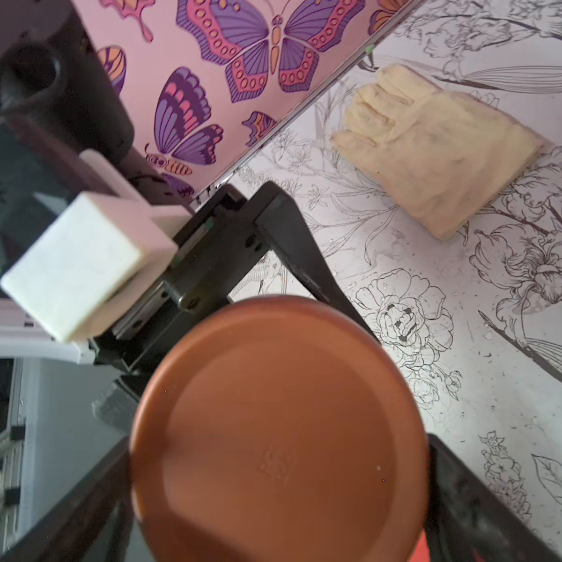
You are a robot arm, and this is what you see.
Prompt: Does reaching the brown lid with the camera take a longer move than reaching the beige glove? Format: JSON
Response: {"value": "no"}

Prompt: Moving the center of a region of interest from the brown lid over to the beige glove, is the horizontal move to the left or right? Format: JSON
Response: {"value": "right"}

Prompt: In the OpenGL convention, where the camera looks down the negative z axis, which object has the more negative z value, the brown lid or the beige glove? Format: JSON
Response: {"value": "the beige glove"}

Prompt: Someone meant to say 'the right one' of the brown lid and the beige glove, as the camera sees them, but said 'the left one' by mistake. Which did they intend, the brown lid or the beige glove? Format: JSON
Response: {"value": "the beige glove"}

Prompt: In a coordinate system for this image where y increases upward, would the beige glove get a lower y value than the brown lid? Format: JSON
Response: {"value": "no"}

